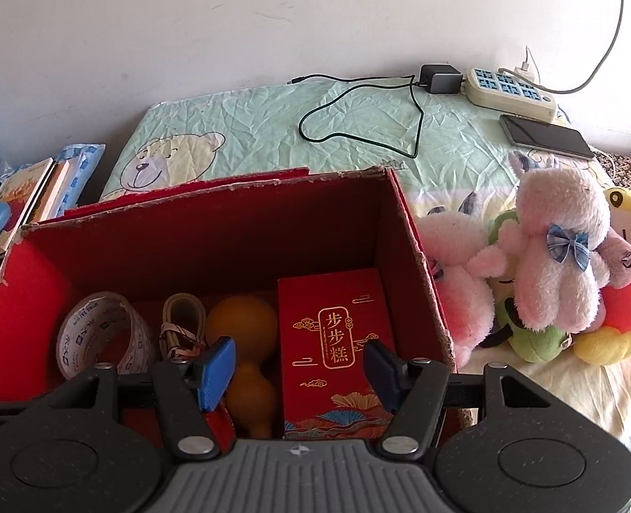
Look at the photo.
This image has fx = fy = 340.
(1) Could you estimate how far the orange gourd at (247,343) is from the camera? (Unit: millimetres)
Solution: 244
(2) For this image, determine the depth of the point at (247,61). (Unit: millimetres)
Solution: 527
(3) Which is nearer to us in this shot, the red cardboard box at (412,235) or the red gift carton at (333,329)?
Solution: red cardboard box
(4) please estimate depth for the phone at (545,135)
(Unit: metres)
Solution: 0.450
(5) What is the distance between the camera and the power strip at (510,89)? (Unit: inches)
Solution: 19.0
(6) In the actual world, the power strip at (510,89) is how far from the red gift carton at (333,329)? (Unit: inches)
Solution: 20.7
